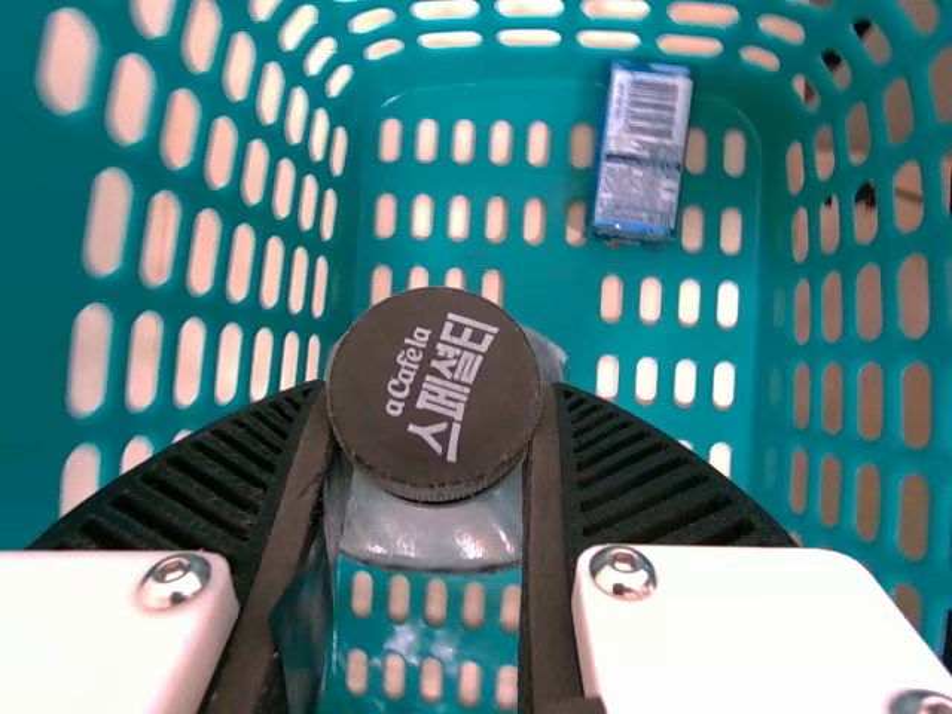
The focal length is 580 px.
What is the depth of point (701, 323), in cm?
27.0
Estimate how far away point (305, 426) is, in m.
0.105
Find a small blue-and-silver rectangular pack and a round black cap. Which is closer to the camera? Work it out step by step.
Small blue-and-silver rectangular pack: pixel (641, 152), depth ≈ 24.9 cm
Round black cap: pixel (432, 390), depth ≈ 10.6 cm
Comparison: 10.6 < 24.9
Closer: round black cap
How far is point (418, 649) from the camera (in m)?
0.272
